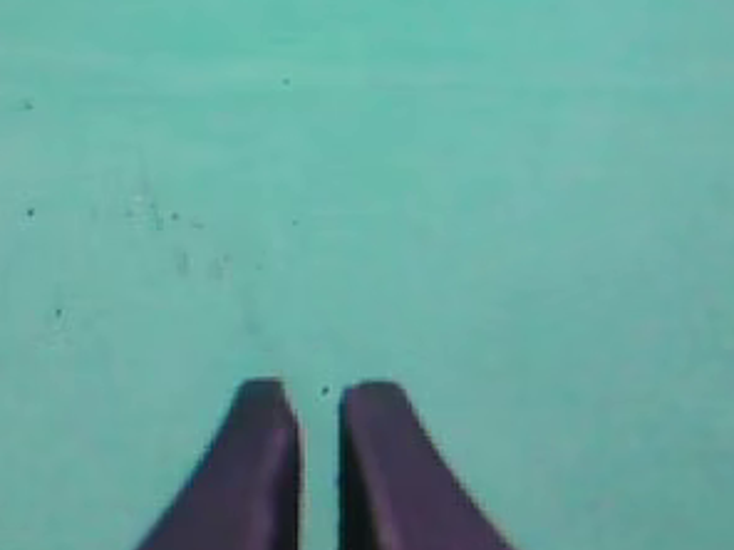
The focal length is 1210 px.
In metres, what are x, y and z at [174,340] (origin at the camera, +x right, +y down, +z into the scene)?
(-0.050, 0.017, 0.317)

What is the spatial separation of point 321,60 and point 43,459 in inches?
6.56

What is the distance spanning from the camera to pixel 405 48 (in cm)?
40.1

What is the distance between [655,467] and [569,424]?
0.021 meters

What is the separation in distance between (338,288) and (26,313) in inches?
3.30

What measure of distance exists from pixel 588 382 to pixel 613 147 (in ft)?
0.289

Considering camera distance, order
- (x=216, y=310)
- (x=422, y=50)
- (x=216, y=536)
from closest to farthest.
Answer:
(x=216, y=536) < (x=216, y=310) < (x=422, y=50)

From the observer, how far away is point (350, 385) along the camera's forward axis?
300mm

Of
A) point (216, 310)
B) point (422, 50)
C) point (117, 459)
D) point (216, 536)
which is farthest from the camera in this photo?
point (422, 50)

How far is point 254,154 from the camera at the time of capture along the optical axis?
0.367 m

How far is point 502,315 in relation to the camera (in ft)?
1.038

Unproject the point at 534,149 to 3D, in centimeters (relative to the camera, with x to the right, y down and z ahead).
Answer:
(4.9, -3.7, 36.0)

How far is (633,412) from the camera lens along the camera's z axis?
0.962 ft

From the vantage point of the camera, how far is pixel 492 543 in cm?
9.0

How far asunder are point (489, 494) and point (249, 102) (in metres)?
0.160

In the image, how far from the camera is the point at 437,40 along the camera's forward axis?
40.2 centimetres

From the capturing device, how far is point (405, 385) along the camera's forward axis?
302 mm

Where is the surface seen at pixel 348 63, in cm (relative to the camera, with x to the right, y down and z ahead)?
(-0.6, -7.0, 39.7)

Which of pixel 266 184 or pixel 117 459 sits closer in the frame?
pixel 117 459

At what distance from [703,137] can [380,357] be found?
12.4 cm

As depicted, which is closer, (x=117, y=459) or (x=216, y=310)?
(x=117, y=459)

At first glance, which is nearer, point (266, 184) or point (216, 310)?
point (216, 310)

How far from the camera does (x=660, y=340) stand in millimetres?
307
